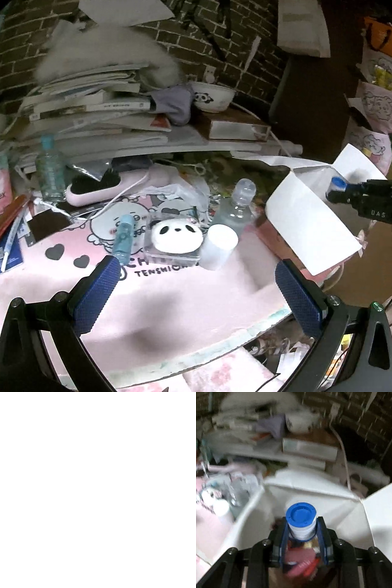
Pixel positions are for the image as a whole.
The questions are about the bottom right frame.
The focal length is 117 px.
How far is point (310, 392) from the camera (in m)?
0.433
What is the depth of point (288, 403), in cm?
36.5
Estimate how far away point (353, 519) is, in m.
0.169
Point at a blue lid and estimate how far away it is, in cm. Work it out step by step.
Location: (301, 516)
Edge pixels: (286, 513), (315, 516)
Size in pixels = sqrt((315 - 286)^2 + (516 - 513)^2) = 29 px
Physical size: about 2.9 cm
Depth = focal length * physical size / size in pixels = 117 * 2.9 / 29 = 11.7 cm
